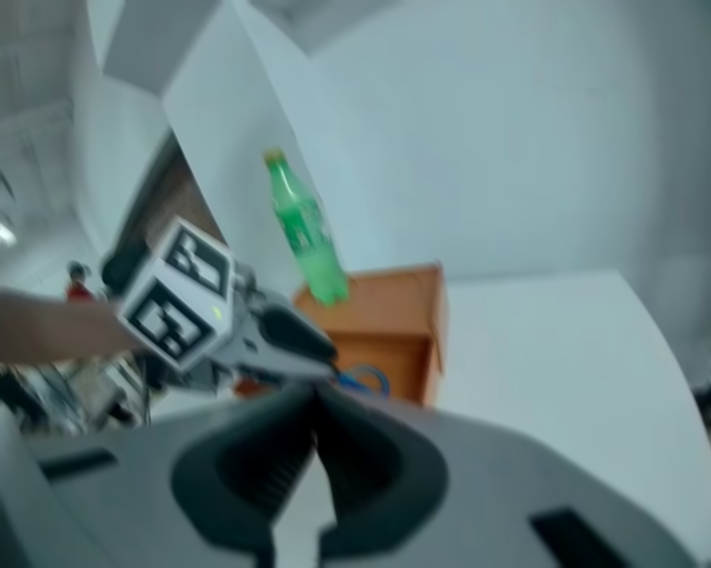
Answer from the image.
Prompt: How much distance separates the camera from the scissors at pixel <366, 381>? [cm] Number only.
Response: 28.1

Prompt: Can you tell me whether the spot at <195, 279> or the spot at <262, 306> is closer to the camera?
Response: spot at <195, 279>

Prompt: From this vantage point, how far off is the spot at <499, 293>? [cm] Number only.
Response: 35.6

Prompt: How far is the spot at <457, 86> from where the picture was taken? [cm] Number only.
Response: 36.3

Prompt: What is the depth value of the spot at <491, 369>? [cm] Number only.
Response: 24.9

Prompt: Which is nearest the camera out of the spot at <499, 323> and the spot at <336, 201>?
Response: spot at <499, 323>

